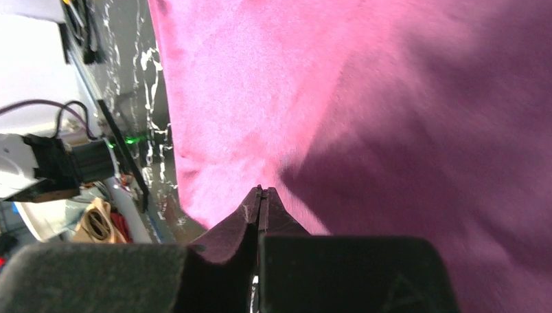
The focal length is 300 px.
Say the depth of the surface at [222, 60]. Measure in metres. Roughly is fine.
0.17 metres.

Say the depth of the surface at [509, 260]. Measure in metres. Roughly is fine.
0.09 metres.

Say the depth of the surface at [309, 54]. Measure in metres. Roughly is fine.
0.12 metres.

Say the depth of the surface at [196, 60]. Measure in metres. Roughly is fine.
0.19 metres.

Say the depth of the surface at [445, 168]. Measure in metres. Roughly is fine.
0.09 metres.

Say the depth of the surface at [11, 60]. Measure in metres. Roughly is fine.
0.55 metres.

